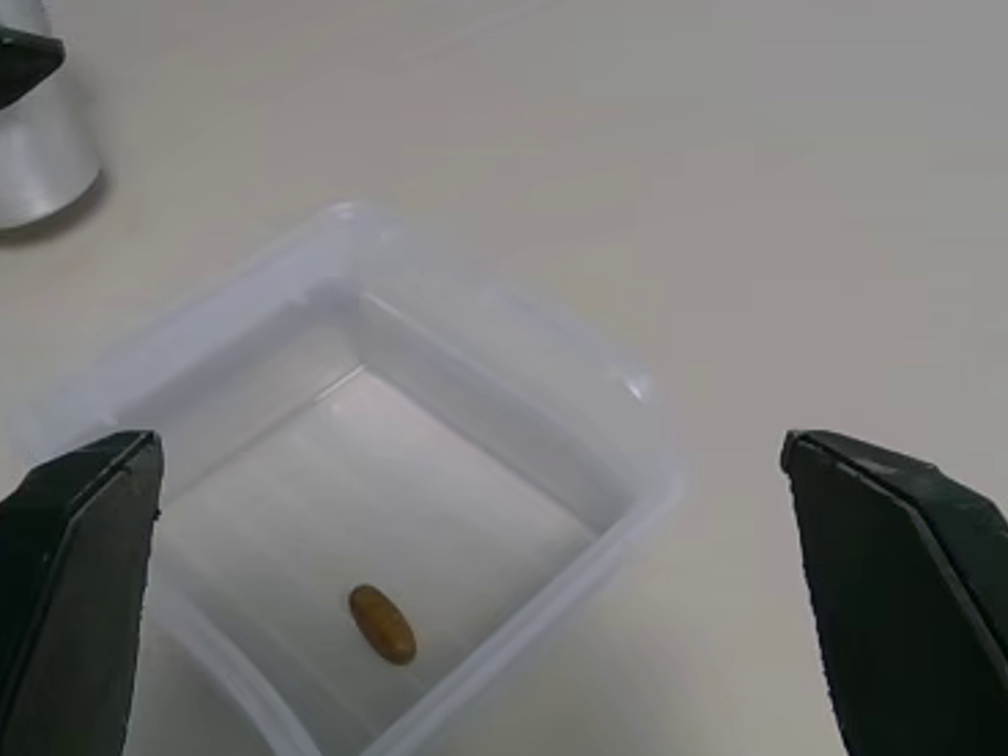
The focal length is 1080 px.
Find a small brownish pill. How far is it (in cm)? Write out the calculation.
Position in the image: (382, 620)
Opposite edges: (351, 593), (413, 655)
Apparent size = √((413 − 351)² + (655 − 593)²) = 88 px
True size ≈ 1.9 cm
Distance from the camera = focal length × true size ÷ apparent size = 1080 × 1.9 ÷ 88 = 23.3 cm
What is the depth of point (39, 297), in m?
0.33
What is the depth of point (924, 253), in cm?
30.1
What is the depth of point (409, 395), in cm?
28.3
